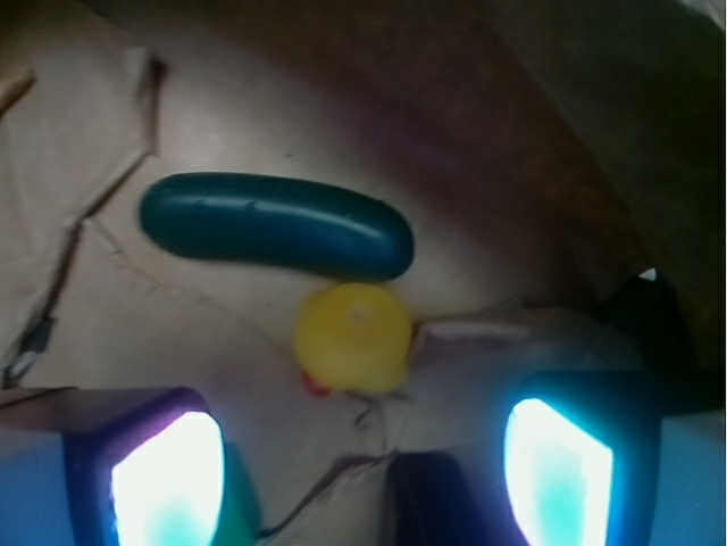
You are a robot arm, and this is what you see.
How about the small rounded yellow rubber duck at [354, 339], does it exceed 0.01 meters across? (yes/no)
Yes.
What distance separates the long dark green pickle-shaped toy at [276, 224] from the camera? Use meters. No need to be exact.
Roughly 0.09 meters.
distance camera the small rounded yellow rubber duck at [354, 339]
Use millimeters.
Roughly 95 millimeters.
